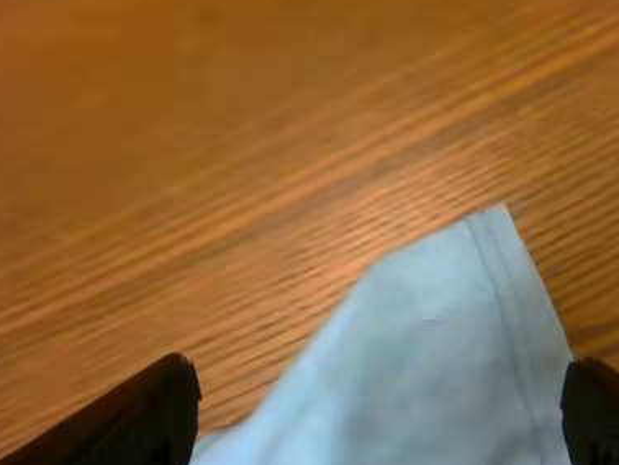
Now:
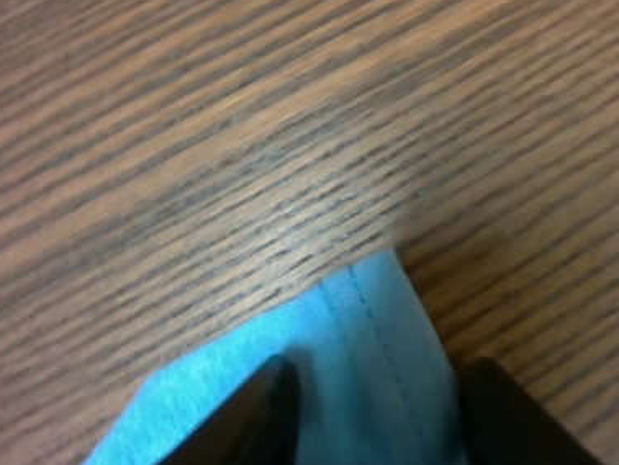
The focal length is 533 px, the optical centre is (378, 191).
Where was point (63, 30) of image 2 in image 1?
[324, 73]
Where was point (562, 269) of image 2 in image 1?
[592, 211]
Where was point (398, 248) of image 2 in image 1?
[502, 195]
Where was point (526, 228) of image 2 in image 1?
[573, 188]
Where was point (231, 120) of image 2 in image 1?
[414, 124]
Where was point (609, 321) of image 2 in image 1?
[616, 240]
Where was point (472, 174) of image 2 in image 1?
[545, 158]
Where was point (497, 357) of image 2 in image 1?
[553, 254]
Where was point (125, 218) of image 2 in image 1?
[357, 174]
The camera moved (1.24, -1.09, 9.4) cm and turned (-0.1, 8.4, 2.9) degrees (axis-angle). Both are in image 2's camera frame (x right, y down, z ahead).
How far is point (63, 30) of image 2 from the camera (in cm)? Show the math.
Same point in image 1: (324, 73)
Lens distortion: small
With the camera's turn undone = (324, 73) rotated by (0.1, -8.4, -2.9) degrees = (237, 74)
Shift in x = 237 - 63 = 174 px
Pixels from centre = 237 - 378 = -141 px
Depth = (focal length * move right - pixels from centre * move ahead) / shift = (533 * 1.24 - (-141) * 9.4) / 174 = (660.92 - (-1325.4)) / 174 = 1986.32 / 174 = 11.4 cm
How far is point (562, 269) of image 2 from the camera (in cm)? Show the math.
Same point in image 1: (592, 211)
Lens distortion: small
With the camera's turn undone = (592, 211) rotated by (0.1, -8.4, -2.9) degrees = (506, 201)
Shift in y = 201 - 269 = -68 px
Pixels from centre = 201 - 191 = 10 px
Depth = (focal length * move down - pixels from centre * move ahead) / shift = (533 * (-1.09) - 10 * 9.4) / (-68) = (-580.97 - 94) / (-68) = -674.97 / (-68) = 9.9 cm
